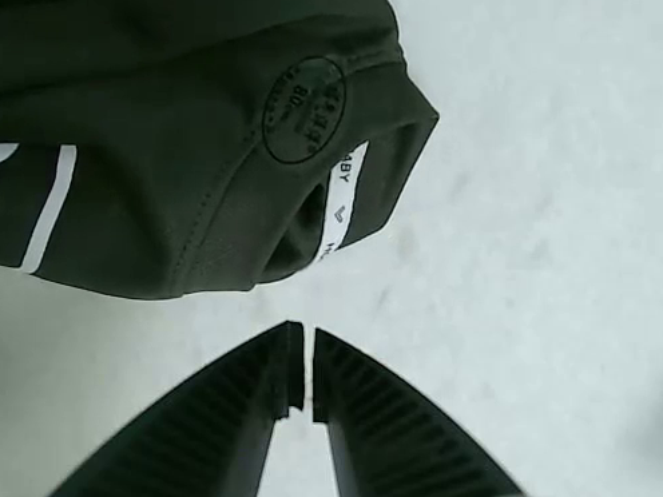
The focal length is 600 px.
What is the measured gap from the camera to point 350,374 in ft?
0.390

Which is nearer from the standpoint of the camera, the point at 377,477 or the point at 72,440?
the point at 377,477

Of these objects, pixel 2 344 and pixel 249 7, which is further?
pixel 2 344

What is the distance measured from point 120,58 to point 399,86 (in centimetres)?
7.4

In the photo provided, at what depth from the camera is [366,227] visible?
0.188 meters

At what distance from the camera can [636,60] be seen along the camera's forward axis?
7.29 inches

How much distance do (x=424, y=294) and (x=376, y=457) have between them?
113 millimetres

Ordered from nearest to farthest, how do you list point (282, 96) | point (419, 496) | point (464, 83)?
point (419, 496), point (282, 96), point (464, 83)

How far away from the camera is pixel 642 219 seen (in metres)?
0.196

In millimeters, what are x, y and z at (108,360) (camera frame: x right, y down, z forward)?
(-77, 39, 209)

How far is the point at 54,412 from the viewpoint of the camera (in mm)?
214

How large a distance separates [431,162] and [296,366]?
0.091 meters

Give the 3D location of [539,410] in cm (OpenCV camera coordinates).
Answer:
(7.3, 5.7, 21.2)

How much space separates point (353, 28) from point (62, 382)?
153mm

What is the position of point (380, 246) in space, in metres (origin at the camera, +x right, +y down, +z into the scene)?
(0.016, -0.001, 0.199)

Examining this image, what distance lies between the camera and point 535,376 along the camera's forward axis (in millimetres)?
209

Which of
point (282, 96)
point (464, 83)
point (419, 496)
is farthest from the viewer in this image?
point (464, 83)

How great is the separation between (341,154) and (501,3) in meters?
0.071

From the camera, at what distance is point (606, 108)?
0.188m

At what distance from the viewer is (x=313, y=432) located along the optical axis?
0.214 meters

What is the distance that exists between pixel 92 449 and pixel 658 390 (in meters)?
0.201

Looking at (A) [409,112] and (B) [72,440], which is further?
(B) [72,440]

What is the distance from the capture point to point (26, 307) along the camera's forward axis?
0.673 ft
